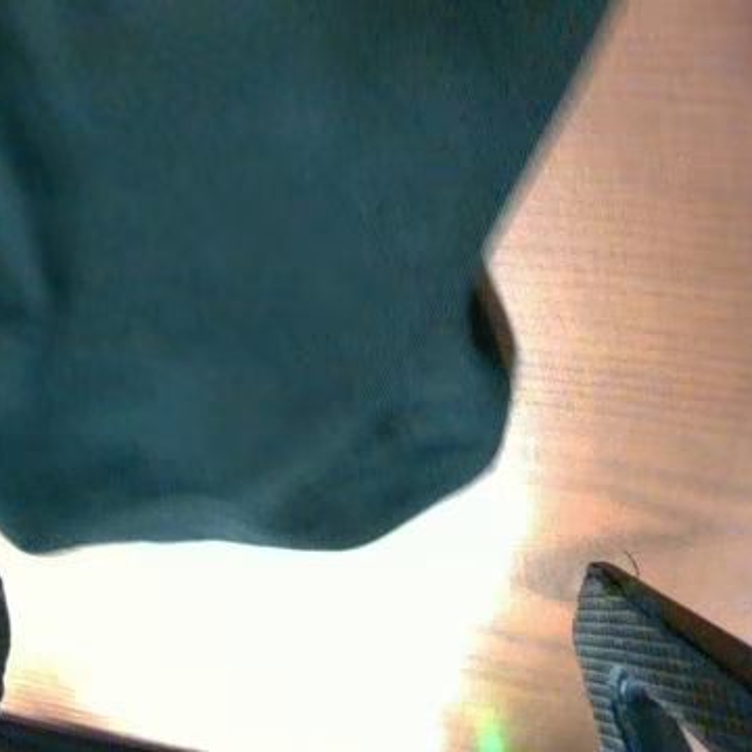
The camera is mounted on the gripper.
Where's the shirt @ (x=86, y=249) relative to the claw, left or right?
left
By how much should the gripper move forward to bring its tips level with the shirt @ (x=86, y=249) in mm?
about 142 mm
